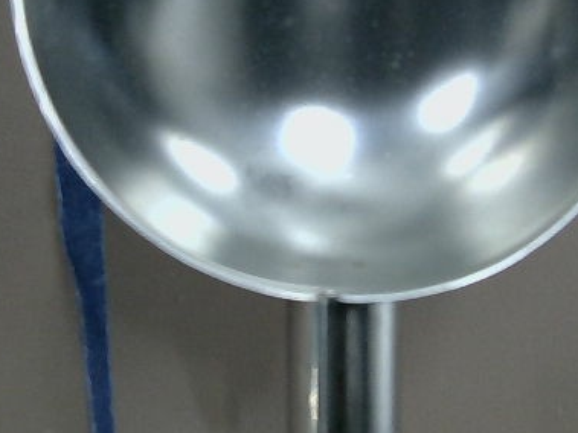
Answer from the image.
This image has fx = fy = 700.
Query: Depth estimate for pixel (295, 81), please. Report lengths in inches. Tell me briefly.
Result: About 5.3 inches.
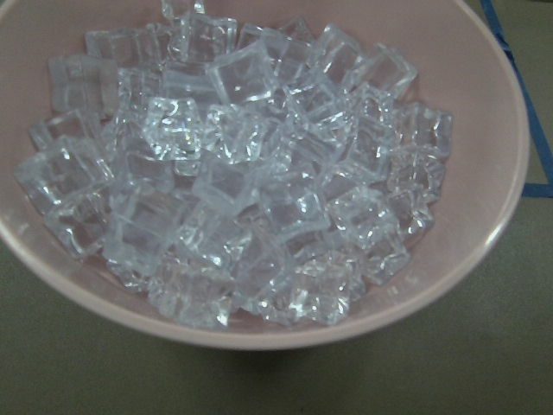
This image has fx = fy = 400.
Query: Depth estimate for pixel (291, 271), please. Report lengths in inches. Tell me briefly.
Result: About 6.2 inches.
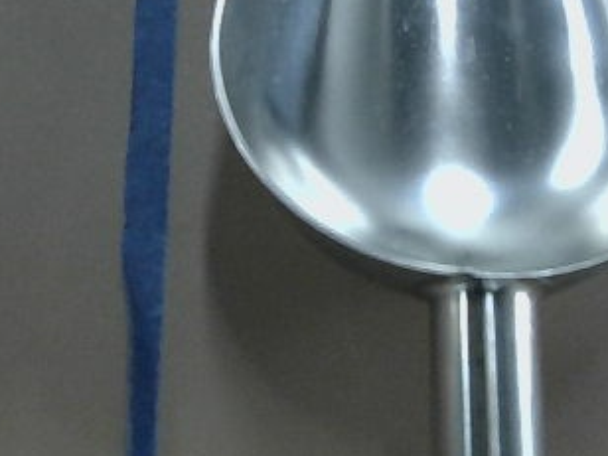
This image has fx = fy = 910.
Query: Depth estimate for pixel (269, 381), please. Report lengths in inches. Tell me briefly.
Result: About 7.8 inches.
